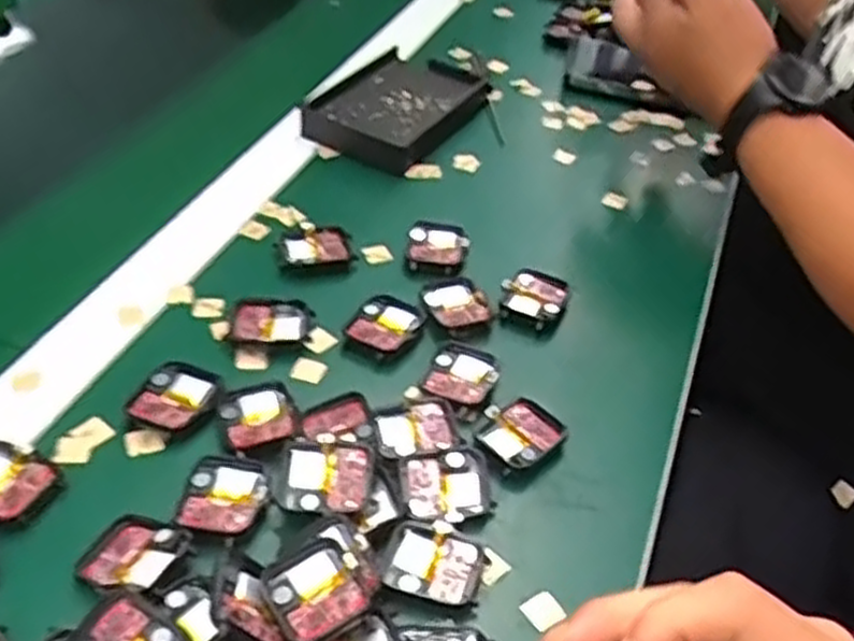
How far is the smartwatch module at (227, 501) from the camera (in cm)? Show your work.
Opposite edges: (180, 499), (269, 499)
Physical size ≈ 4.2 cm
Size in pixels = 269 - 180 = 89 px
Focal length ≈ 840 px
Depth = focal length · physical size / size in pixels = 840 · 4.2 / 89 = 39.6 cm
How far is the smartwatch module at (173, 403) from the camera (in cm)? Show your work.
Opposite edges: (126, 403), (216, 403)
Physical size ≈ 4.6 cm
Size in pixels = 216 - 126 = 90 px
Depth = focal length · physical size / size in pixels = 840 · 4.6 / 90 = 42.9 cm
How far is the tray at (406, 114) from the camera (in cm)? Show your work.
Opposite edges: (301, 132), (489, 85)
Physical size ≈ 15.2 cm
Size in pixels = √((489 - 301)² + (132 - 85)²) = 194 px
Depth = focal length · physical size / size in pixels = 840 · 15.2 / 194 = 65.8 cm
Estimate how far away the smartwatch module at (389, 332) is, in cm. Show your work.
Opposite edges: (356, 311), (415, 342)
Physical size ≈ 3.8 cm
Size in pixels = √((415 - 356)² + (342 - 311)²) = 67 px
Depth = focal length · physical size / size in pixels = 840 · 3.8 / 67 = 47.6 cm
